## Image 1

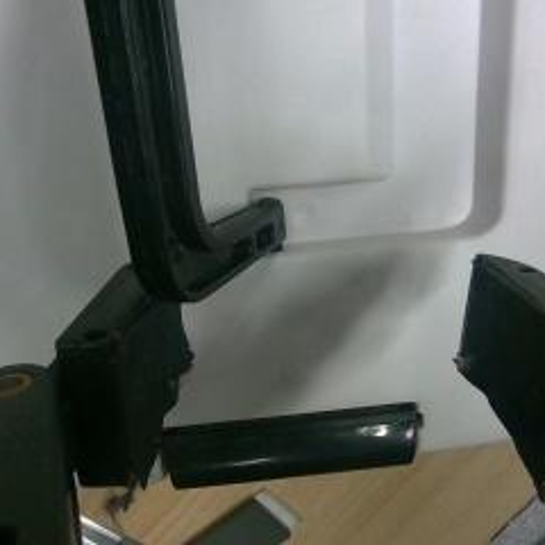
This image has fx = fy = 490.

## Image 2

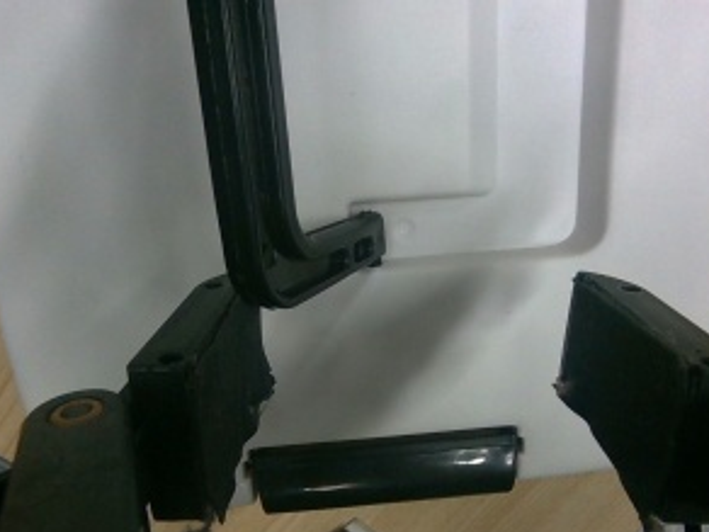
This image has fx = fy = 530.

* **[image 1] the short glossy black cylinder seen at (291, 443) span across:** 17 mm
